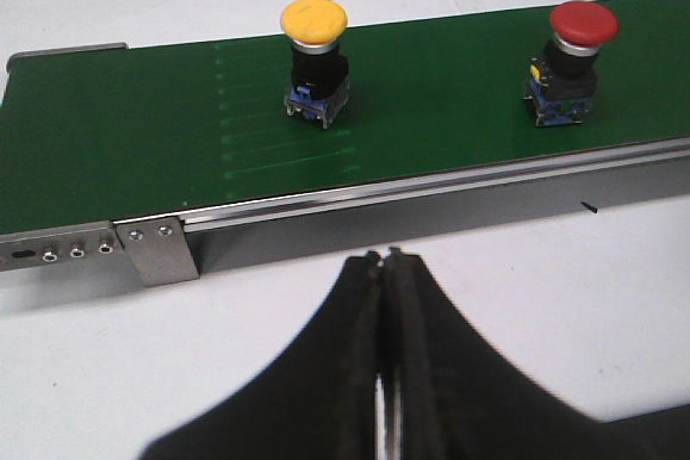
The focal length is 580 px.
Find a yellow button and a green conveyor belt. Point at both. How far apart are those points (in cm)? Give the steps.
Yellow button: at (311, 19), depth ≈ 33.1 cm
Green conveyor belt: at (115, 135), depth ≈ 36.4 cm
Gap across the image ≈ 14.1 cm
Depth gap = 36.4 - 33.1 = 3.3 cm
Total distance = sqrt(gap across the image^2 + depth gap^2) = sqrt(14.1^2 + 3.3^2) = 14.5 cm
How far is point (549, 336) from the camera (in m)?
0.367
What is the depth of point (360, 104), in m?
0.392
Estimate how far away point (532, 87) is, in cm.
37.9
